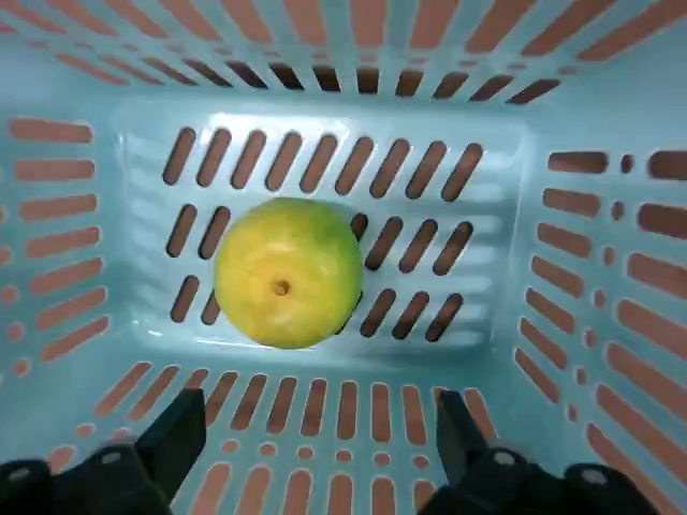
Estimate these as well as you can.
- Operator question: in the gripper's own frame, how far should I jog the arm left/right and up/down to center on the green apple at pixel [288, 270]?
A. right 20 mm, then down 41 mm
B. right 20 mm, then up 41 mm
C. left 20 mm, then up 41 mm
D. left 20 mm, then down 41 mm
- C
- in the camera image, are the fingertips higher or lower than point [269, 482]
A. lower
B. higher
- B
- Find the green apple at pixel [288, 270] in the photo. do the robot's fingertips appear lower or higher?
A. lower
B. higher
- A
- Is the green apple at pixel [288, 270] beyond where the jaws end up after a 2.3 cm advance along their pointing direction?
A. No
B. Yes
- B
